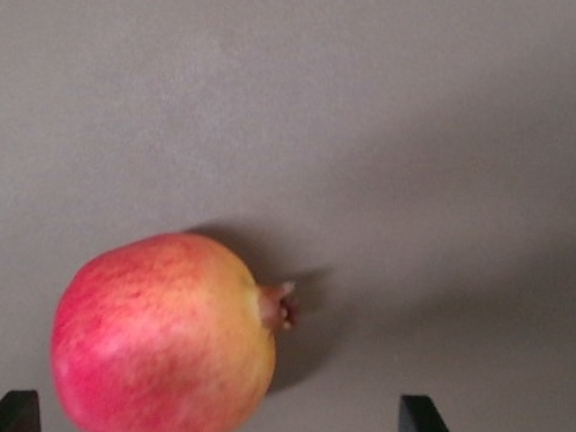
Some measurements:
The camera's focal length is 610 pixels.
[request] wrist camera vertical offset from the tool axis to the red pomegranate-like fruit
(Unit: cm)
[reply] 1.1 up
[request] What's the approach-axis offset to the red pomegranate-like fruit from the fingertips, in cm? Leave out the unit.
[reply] 2.0
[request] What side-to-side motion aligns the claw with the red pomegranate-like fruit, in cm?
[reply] 1.8 left
